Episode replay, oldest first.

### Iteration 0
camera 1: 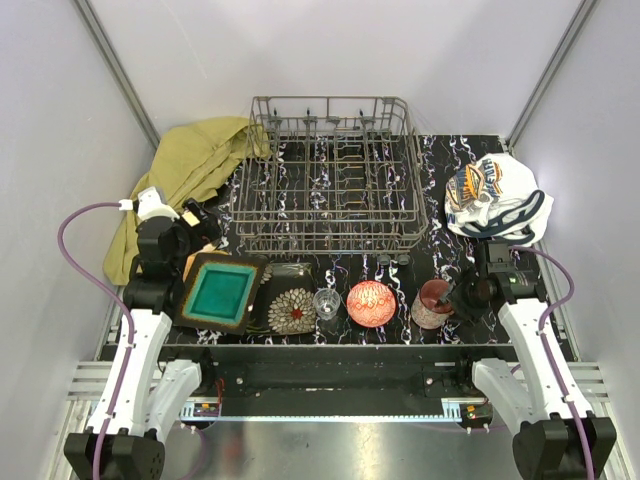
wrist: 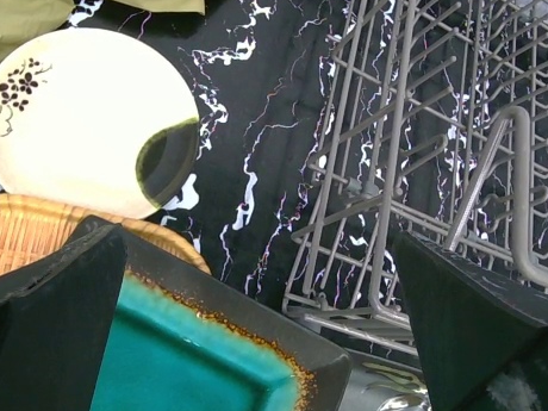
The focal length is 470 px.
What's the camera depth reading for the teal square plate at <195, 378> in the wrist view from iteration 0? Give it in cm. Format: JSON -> {"answer_cm": 30.3}
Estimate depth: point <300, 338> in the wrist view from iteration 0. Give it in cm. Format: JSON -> {"answer_cm": 31.5}

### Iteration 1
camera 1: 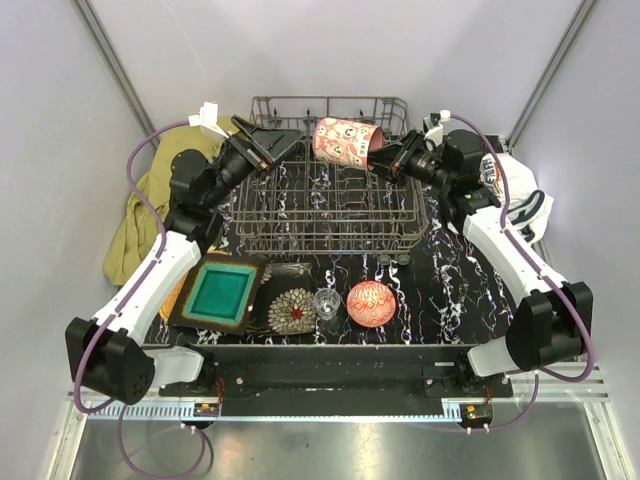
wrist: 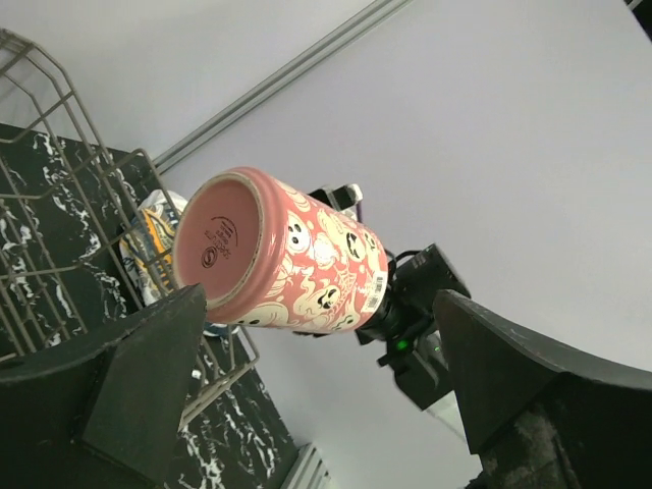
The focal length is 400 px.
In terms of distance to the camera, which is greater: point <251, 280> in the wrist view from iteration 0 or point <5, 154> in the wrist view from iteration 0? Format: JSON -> {"answer": "point <251, 280> in the wrist view from iteration 0"}
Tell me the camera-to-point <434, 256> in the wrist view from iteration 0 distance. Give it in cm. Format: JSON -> {"answer_cm": 11.8}
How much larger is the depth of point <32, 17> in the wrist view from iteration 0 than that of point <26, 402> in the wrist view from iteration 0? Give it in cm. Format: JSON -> {"answer_cm": 24.7}
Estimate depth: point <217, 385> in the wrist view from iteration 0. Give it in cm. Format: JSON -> {"answer_cm": 30.5}
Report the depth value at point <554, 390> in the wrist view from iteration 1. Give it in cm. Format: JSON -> {"answer_cm": 7.4}
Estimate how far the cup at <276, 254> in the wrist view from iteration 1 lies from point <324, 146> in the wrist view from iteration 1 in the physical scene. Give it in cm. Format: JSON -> {"answer_cm": 69.5}
